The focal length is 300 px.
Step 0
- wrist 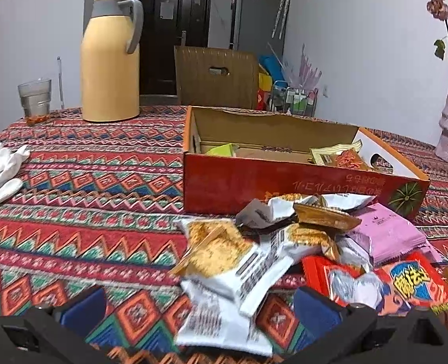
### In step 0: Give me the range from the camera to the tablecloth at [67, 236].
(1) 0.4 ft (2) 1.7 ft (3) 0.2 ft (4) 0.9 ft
4

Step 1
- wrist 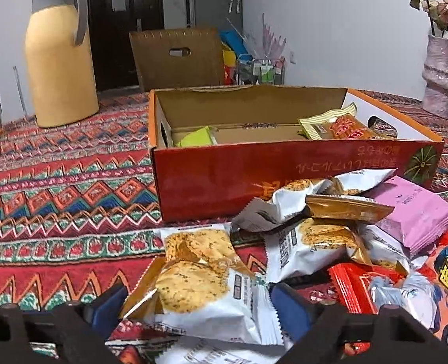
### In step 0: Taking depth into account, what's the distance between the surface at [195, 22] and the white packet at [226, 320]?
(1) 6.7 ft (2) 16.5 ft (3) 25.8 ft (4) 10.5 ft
2

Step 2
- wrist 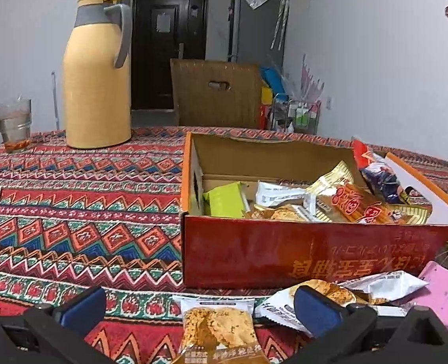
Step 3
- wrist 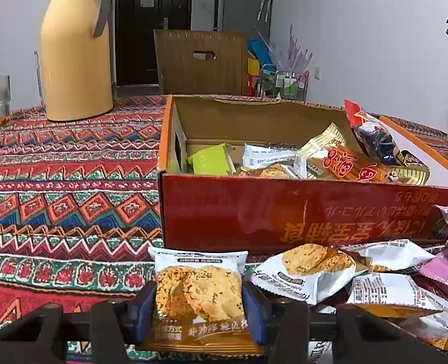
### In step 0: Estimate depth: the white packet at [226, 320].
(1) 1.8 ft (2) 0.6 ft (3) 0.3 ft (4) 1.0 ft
2

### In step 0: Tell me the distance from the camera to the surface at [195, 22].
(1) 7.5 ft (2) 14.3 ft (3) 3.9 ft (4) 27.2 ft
2

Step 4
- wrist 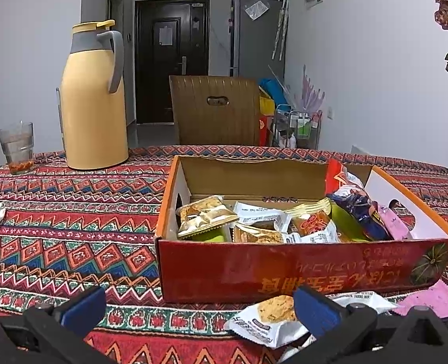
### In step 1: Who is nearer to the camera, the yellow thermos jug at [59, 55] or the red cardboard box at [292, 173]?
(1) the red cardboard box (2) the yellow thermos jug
1

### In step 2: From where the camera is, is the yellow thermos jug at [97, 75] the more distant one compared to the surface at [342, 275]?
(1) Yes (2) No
1

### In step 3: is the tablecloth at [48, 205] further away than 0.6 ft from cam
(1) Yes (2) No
1

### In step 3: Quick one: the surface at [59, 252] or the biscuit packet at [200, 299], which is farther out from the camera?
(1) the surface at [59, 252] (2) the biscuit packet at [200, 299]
1

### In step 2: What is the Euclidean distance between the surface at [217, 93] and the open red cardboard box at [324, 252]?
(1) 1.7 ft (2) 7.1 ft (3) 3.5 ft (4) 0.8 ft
3

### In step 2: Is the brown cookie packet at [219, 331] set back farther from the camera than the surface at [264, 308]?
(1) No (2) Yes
1

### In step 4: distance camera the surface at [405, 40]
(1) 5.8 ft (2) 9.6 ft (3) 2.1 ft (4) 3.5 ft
4

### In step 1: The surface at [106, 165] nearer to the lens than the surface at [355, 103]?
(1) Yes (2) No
1

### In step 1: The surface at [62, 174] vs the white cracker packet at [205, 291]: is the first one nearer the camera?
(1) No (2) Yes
1

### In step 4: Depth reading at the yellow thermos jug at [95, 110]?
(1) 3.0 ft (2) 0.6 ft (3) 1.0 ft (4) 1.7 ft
4

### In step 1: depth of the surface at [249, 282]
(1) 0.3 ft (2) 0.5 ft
2

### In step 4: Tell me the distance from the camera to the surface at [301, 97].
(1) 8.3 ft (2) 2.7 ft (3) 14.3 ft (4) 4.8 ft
1

